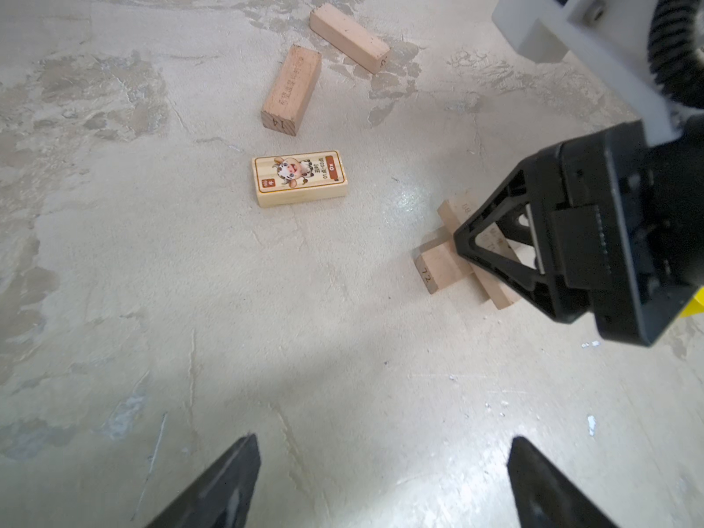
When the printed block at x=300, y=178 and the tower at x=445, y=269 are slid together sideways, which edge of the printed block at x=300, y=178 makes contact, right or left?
right
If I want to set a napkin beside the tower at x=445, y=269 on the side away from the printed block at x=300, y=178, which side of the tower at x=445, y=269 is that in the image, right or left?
right
